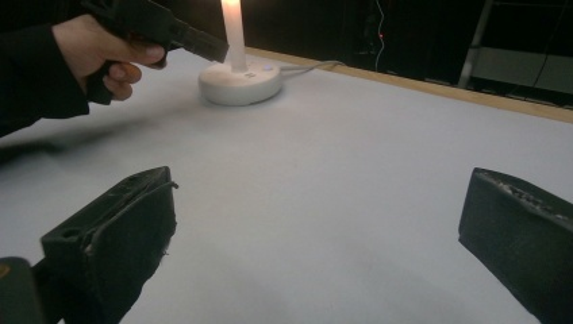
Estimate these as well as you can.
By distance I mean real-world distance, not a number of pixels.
1. What's the length of the vector from pixel [554, 174] to pixel [197, 281]?
30.2 centimeters
2. I want the one farther from the camera, pixel [554, 174] or pixel [473, 261].
Pixel [554, 174]
3. Pixel [345, 87] vs pixel [197, 281], which is nearer the lens?
Pixel [197, 281]
4. What's nearer the camera in this picture, pixel [237, 204] or pixel [120, 236]?
Pixel [120, 236]
5. Could you estimate how far pixel [523, 146] is from the camera?
28.8 centimeters
